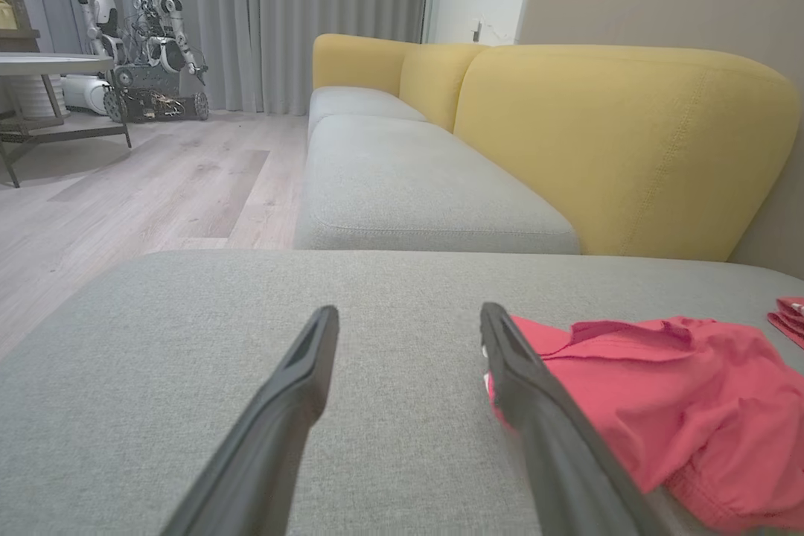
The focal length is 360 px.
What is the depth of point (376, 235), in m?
0.634
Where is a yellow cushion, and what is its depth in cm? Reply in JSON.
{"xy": [435, 62], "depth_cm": 182.9}
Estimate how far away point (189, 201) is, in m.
1.466
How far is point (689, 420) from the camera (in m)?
0.224
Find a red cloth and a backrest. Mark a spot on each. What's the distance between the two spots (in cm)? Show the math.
Red cloth: pixel (693, 399), depth ≈ 22.9 cm
Backrest: pixel (643, 132), depth ≈ 65.1 cm
Gap across the image ≈ 42.9 cm
Depth gap = 65.1 − 22.9 = 42.2 cm
Total distance = √(gap across the image² + depth gap²) = √(42.9² + 42.2²) = 60.2 cm
